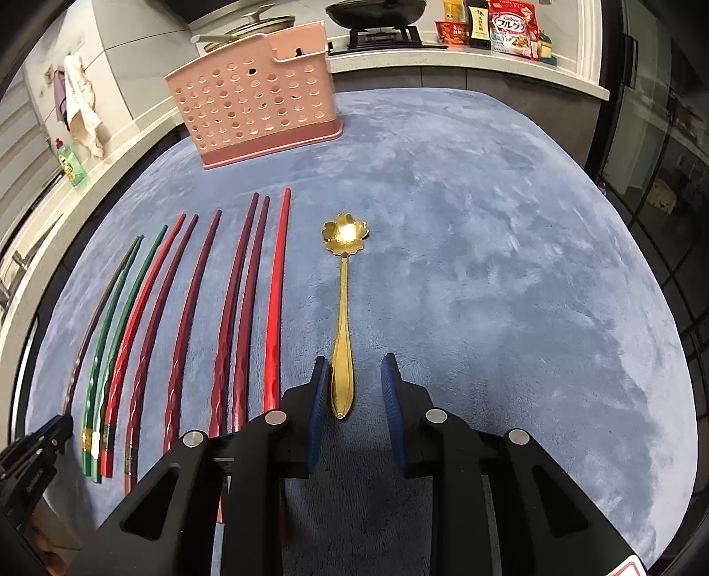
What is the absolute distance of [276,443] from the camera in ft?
0.215

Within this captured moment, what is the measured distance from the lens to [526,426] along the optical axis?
9.6 cm

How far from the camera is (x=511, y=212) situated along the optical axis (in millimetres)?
170

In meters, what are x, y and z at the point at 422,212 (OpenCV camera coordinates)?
(0.045, -0.058, 0.177)

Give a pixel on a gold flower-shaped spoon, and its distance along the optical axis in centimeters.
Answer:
[343, 310], 14.2 centimeters

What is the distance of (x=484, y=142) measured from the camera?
0.233 meters

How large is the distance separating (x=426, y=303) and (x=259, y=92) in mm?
268

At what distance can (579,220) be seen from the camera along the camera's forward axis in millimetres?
159

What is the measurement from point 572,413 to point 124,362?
272 millimetres

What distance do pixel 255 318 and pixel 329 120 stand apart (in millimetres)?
234

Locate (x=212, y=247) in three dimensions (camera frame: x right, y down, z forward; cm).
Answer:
(-11.2, -3.9, 19.0)

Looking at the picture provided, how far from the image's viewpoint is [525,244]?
0.152m

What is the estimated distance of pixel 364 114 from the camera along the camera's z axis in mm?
310

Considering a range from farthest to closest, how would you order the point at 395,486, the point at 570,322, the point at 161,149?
the point at 161,149
the point at 570,322
the point at 395,486

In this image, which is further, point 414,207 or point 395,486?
point 414,207

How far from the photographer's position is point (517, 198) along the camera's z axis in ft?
0.582

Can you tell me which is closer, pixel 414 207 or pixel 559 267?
pixel 559 267
